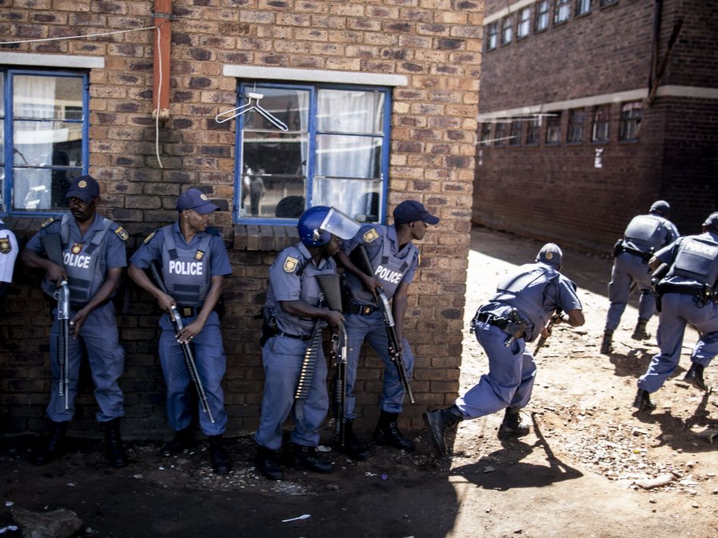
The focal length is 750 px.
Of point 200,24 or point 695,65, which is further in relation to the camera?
point 695,65

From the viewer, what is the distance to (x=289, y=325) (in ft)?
16.4

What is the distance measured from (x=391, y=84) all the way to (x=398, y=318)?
69.1 inches

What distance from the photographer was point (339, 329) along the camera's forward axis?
16.8 ft

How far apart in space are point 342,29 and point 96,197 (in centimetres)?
212

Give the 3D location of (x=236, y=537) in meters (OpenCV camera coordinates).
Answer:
(-0.71, 1.56, 4.37)

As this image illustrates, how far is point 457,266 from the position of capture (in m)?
5.85

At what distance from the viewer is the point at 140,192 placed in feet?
18.1

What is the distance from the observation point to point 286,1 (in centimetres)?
544

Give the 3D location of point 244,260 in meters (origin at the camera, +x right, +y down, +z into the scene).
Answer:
(-0.85, -0.06, 5.61)

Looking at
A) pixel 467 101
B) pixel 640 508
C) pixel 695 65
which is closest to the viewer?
pixel 640 508

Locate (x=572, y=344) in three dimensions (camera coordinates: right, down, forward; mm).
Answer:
(2485, 875, 8557)

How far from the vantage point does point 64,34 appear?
5.36 meters

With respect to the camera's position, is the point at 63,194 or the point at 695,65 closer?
the point at 63,194

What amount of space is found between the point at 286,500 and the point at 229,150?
2.51 meters

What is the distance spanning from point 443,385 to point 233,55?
299cm

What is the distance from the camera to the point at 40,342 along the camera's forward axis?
561 centimetres

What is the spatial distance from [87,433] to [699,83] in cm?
1267

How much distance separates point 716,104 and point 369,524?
1243cm

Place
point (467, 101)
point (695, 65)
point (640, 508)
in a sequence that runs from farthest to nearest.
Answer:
1. point (695, 65)
2. point (467, 101)
3. point (640, 508)

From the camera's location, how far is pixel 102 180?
5.48 metres

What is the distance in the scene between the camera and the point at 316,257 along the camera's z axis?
503cm

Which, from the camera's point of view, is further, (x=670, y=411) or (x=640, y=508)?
(x=670, y=411)
